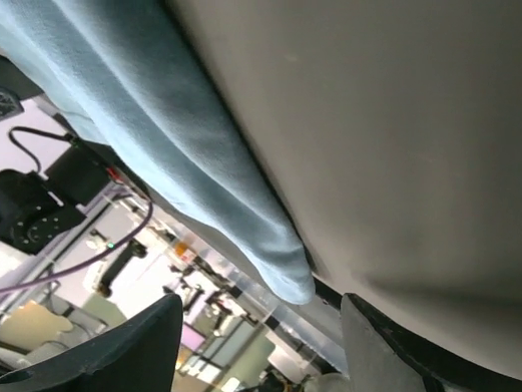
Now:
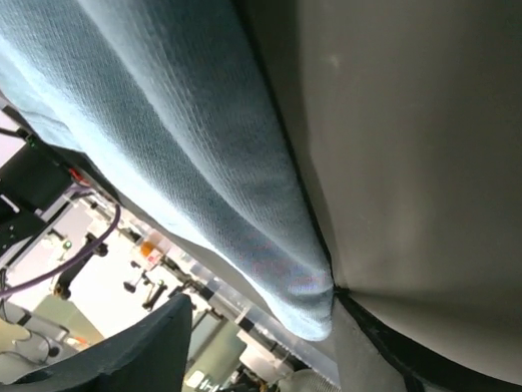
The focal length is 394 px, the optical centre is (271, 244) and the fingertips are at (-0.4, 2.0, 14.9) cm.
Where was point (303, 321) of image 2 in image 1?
[283, 282]
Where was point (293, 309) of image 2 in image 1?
[271, 268]
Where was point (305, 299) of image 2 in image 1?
[276, 256]
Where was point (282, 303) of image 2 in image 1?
[260, 262]
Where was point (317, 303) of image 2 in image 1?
[289, 261]
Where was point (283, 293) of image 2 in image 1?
[255, 248]
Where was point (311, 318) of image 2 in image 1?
[287, 277]
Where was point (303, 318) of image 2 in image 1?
[282, 278]
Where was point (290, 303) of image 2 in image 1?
[264, 260]
